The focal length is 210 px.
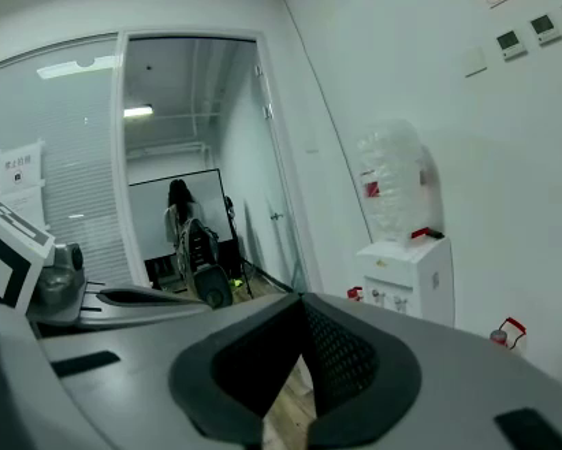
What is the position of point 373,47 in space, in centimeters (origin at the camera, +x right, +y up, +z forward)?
(43.1, 83.6, 69.2)

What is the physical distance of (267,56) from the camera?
3.759 ft

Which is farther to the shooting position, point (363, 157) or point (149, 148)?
point (149, 148)

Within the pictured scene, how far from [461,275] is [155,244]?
281.9 centimetres

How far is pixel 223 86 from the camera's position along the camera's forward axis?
3010mm

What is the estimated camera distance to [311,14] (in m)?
0.930

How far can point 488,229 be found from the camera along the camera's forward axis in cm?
55.4

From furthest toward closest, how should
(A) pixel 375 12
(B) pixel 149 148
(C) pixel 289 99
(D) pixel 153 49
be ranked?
(B) pixel 149 148 → (D) pixel 153 49 → (C) pixel 289 99 → (A) pixel 375 12

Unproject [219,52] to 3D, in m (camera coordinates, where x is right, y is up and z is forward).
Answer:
(-0.984, 2.448, 2.341)

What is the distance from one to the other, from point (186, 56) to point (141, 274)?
10.152 feet

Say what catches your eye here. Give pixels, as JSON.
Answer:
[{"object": "white water dispenser", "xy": [410, 276]}, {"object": "clear bottle", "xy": [397, 181]}]

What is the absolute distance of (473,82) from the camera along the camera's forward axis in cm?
42.3

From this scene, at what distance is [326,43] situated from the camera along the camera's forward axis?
926 millimetres

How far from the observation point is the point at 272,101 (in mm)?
1181

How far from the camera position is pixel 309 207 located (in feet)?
4.197

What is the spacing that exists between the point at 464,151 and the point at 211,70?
353.0 cm

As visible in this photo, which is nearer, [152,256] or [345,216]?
[345,216]

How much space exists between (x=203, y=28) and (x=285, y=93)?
2.520 ft
